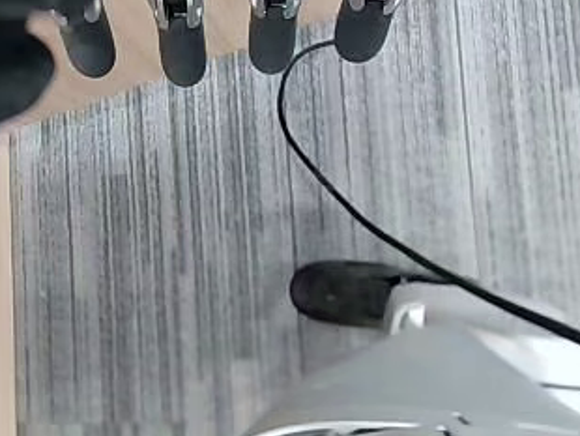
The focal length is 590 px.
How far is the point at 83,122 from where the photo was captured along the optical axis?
656 millimetres

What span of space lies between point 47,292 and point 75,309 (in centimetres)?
4.1

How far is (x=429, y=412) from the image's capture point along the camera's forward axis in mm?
203

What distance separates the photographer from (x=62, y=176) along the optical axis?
655mm

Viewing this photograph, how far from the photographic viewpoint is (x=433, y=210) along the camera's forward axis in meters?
0.61

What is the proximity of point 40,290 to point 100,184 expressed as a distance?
5.70 inches

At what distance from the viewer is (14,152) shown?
2.174 ft

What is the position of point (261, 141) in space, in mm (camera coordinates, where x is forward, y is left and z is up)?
(630, 31, 81)

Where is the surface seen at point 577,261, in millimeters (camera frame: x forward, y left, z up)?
(591, -244, -37)

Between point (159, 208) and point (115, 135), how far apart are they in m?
0.10

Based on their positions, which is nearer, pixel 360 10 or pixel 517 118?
pixel 360 10

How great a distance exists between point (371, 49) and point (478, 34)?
1.526ft

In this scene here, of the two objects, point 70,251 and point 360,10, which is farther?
point 70,251

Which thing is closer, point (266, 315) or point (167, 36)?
point (167, 36)

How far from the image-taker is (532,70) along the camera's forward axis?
60.3 cm

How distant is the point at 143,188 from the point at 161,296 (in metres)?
0.12

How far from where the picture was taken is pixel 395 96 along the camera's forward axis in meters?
0.62

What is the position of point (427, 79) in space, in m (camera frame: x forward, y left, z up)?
(0.613, -0.128, 0.135)

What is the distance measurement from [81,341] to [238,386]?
184 millimetres

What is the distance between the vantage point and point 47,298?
0.65m

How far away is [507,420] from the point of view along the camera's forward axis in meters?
0.20
